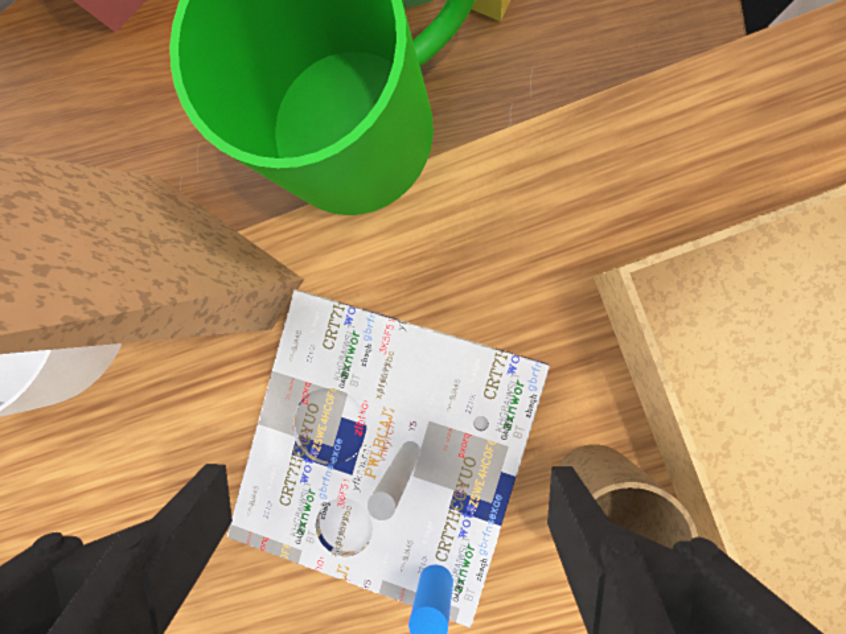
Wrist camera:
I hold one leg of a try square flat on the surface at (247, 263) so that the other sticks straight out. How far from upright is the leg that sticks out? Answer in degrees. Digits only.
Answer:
80
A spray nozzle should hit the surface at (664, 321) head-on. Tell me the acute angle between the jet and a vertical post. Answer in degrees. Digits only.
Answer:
0
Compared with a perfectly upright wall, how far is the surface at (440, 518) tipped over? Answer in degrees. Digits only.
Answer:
90
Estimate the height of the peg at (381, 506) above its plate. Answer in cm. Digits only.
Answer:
6
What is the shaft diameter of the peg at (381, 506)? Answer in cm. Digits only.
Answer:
1
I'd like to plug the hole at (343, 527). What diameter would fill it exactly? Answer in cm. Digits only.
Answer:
3
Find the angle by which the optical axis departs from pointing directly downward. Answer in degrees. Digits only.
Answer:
8
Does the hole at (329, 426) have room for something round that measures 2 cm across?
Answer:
yep
